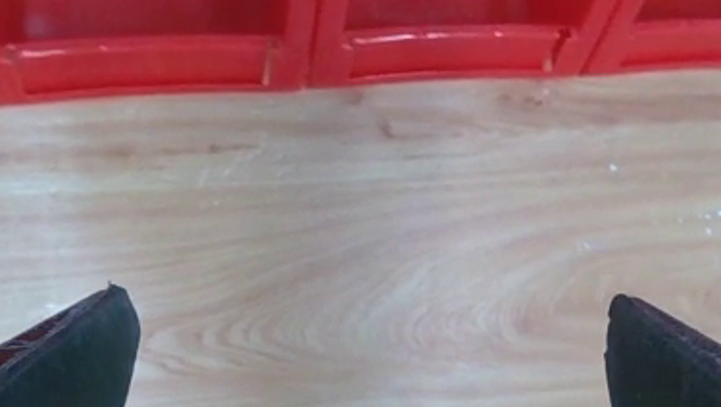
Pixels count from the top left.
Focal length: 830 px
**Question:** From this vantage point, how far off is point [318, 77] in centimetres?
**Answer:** 32.8

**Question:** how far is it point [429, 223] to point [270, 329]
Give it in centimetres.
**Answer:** 8.7

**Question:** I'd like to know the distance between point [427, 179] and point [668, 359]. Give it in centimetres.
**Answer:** 26.6

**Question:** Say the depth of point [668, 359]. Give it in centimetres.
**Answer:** 11.9

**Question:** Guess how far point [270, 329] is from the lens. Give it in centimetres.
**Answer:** 36.9

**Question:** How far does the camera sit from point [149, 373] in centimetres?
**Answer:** 35.7

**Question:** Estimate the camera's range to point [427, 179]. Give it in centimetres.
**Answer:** 38.3

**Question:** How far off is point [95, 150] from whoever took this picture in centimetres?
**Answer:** 34.5

